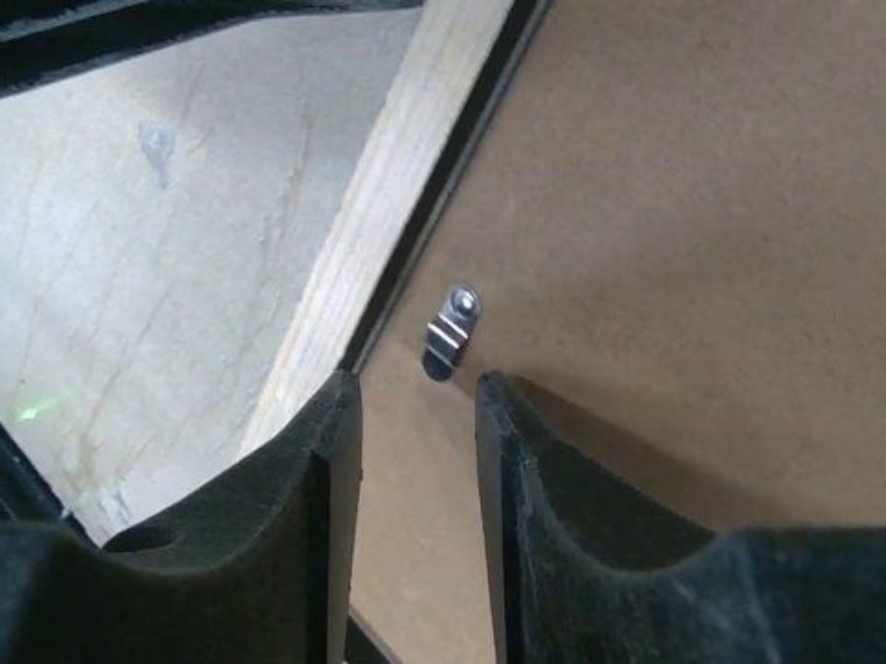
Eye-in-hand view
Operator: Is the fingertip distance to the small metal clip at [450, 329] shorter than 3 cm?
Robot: yes
